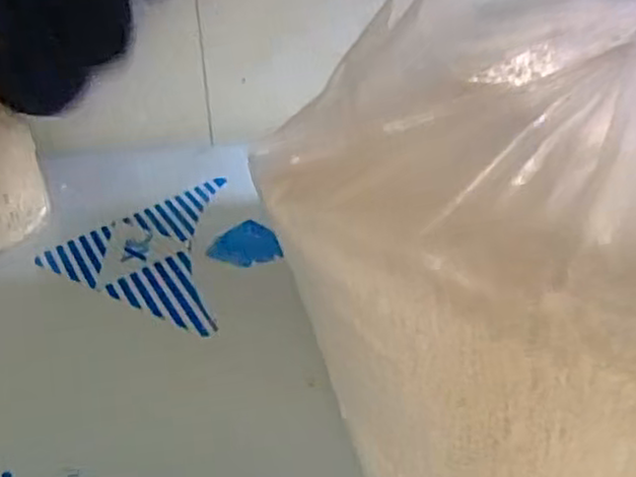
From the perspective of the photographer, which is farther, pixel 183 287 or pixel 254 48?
pixel 254 48

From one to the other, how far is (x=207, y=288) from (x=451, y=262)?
0.658 ft

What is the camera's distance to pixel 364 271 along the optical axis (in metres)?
0.238

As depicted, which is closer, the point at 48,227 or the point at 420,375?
the point at 420,375

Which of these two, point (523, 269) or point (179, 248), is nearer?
point (523, 269)

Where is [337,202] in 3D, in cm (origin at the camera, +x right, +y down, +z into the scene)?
(0.6, -1.2, 25.3)

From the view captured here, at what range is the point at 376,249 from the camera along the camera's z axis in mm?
232

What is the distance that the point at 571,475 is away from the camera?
20.5cm

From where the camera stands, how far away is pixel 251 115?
54.8 centimetres

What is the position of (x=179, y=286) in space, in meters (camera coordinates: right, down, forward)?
(-0.076, 0.026, 0.392)

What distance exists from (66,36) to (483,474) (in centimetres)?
40.9

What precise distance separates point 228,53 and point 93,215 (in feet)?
0.515

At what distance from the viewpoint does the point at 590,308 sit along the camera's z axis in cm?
20.0

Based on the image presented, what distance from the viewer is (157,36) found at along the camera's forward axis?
0.510 meters

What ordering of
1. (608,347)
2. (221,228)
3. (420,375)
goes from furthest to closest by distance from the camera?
(221,228) → (420,375) → (608,347)

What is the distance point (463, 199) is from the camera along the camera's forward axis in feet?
0.747

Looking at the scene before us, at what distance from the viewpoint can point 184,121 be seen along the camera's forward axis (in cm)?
53.8

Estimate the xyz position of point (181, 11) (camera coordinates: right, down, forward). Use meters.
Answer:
(-0.095, -0.157, 0.505)

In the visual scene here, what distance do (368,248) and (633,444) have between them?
90mm

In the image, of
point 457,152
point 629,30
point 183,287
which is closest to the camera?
point 457,152

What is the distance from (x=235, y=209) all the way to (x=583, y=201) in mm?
275

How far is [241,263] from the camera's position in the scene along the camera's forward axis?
0.412 meters

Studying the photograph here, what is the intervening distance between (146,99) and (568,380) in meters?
0.403
